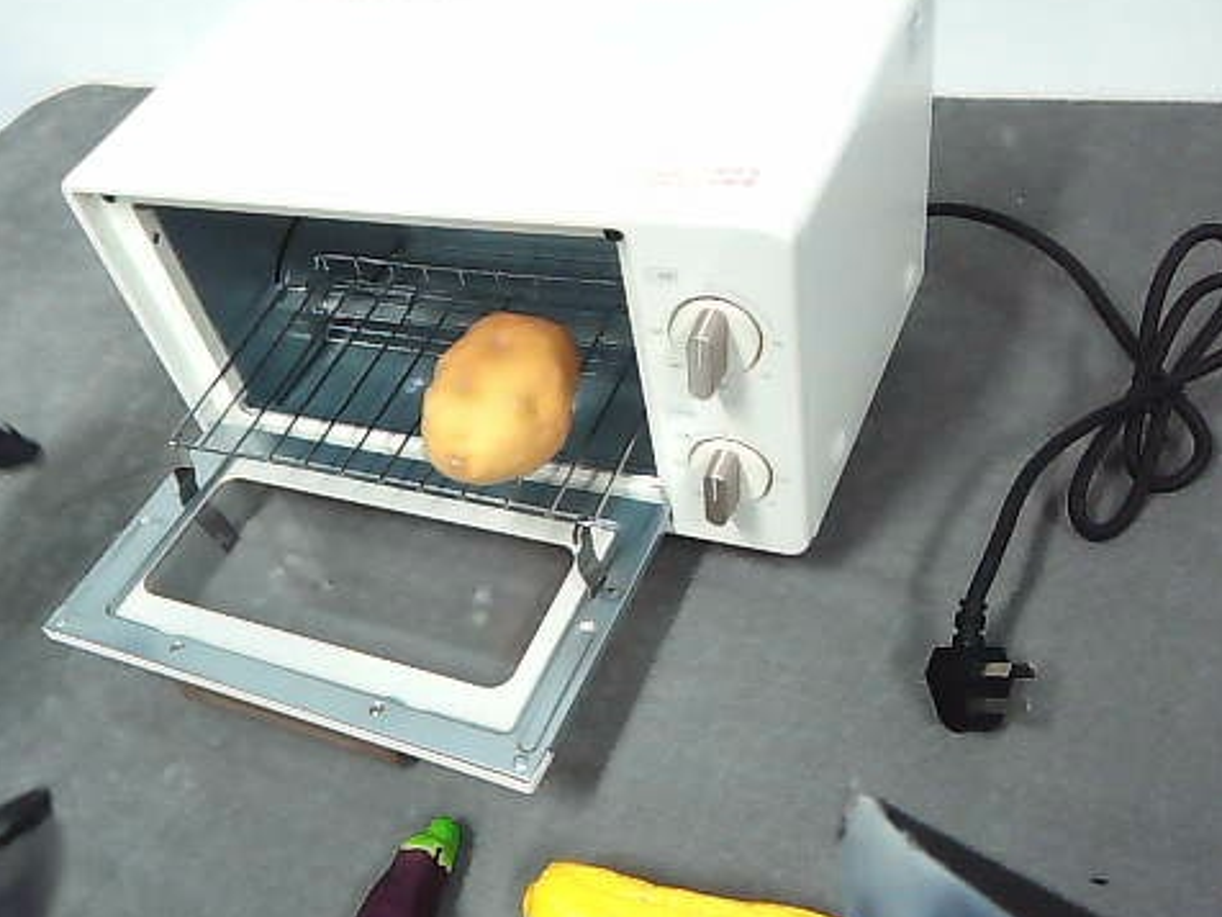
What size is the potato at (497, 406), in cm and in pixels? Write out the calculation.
Real size ≈ 7.7 cm
Edge pixels: (487, 483), (511, 315)
Apparent size = √((511 - 487)² + (483 - 315)²) = 170 px
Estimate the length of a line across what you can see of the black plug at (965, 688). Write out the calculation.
Real size ≈ 3.9 cm
Edge pixels: (942, 724), (995, 644)
Apparent size = √((995 - 942)² + (724 - 644)²) = 96 px
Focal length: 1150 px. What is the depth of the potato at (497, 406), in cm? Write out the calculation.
Depth = focal length × real size / apparent size = 1150 × 7.7 / 170 = 52.1 cm
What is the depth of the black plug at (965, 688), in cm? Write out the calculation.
Depth = focal length × real size / apparent size = 1150 × 3.9 / 96 = 46.7 cm
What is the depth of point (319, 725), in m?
0.52
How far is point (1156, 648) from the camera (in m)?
0.49
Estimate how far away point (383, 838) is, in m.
0.52
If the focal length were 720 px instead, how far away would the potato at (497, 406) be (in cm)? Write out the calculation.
Depth = focal length × real size / apparent size = 720 × 7.7 / 170 = 32.6 cm
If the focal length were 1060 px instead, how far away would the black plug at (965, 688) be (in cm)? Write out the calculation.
Depth = focal length × real size / apparent size = 1060 × 3.9 / 96 = 43.1 cm
